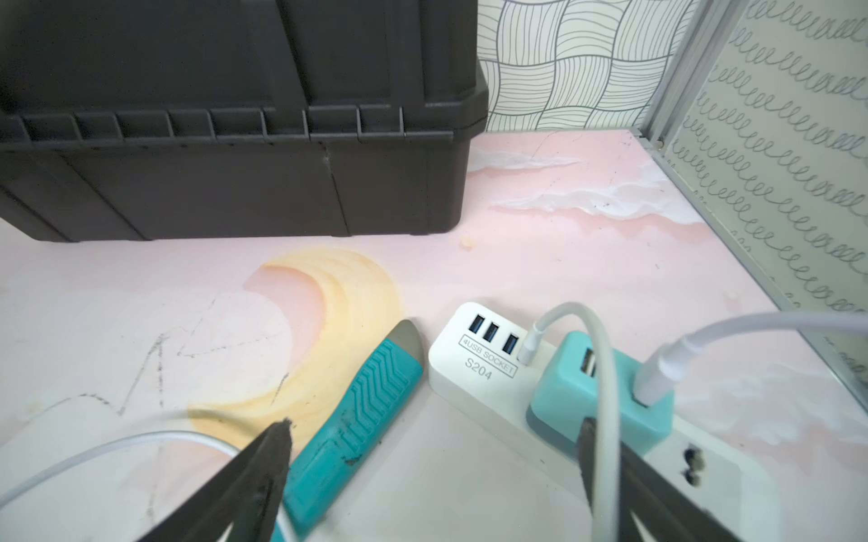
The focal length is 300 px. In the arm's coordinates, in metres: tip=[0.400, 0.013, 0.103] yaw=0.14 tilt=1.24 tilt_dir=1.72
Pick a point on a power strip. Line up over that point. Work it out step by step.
Power strip: pixel (474, 376)
Going straight down, the gripper lands at: (435, 496)
Offset right in the image ≈ 0.022 m
Offset up in the image ≈ 0.047 m
Image right, in the arm's axes = (cos(yaw), sin(yaw)) = (cos(0.14), sin(0.14)) = (0.990, 0.140)
Image up, in the arm's axes = (-sin(yaw), cos(yaw)) = (-0.140, 0.990)
Move = offset right · image right + offset up · image up = 0.022 · (0.990, 0.140) + 0.047 · (-0.140, 0.990) = (0.015, 0.050) m
Target = tip + move = (0.400, 0.013) + (0.015, 0.050) = (0.415, 0.063) m
Length of the move = √(0.015² + 0.050²) = 0.052 m
Lined up before the move (within 0.02 m)? 0.052 ≥ 0.02, so no
